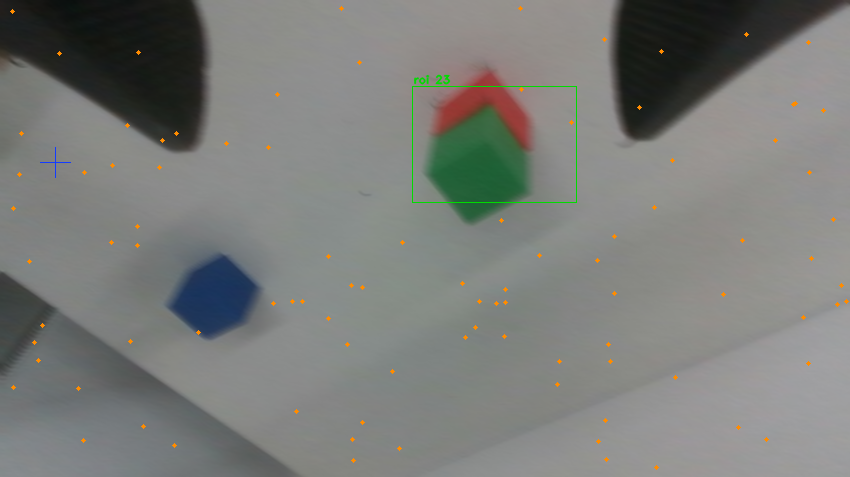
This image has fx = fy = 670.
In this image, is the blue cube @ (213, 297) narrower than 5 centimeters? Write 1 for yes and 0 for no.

0

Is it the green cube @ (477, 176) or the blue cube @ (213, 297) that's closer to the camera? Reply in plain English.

Of the green cube @ (477, 176) and the blue cube @ (213, 297), the shallower in depth is the green cube.

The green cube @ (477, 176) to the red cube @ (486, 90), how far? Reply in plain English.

Measured in 3D, the distance from the green cube @ (477, 176) to the red cube @ (486, 90) is 8.2 centimeters.

